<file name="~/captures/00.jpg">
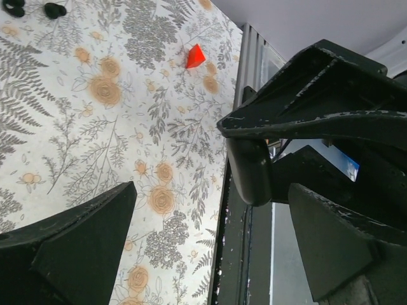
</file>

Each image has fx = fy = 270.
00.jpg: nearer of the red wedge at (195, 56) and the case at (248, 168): the case
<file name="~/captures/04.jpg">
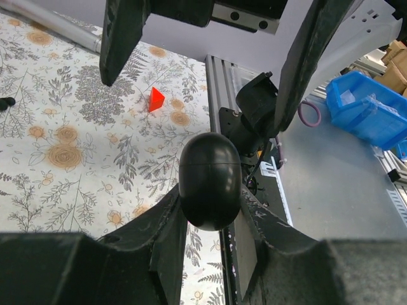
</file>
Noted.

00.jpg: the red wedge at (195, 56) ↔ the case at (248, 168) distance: 15.1 inches
